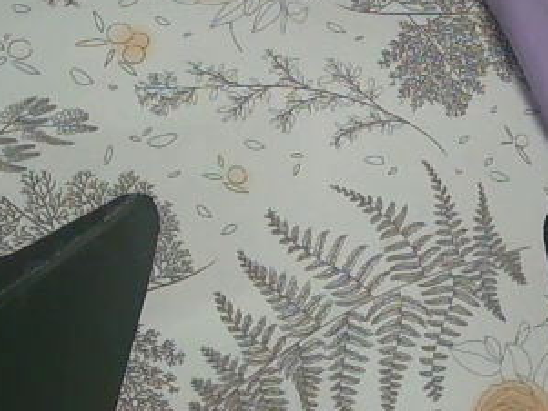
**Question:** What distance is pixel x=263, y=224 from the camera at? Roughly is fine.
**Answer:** 29 cm

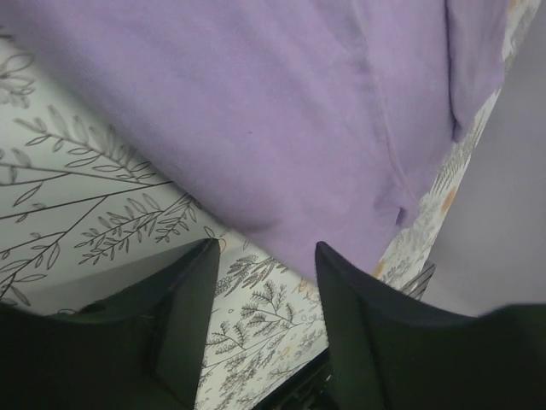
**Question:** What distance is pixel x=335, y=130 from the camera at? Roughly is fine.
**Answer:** 18 cm

